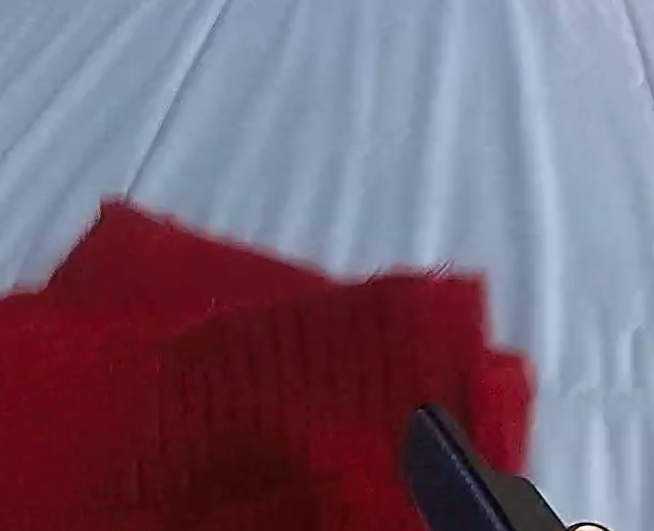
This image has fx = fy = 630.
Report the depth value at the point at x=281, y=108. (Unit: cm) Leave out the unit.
29.1

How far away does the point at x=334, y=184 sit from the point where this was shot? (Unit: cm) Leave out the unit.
26.1

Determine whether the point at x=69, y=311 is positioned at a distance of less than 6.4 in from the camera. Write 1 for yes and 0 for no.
0

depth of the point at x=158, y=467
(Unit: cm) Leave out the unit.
17.1

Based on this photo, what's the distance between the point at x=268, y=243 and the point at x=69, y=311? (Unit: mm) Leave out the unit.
81

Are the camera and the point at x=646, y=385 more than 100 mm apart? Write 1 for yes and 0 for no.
1

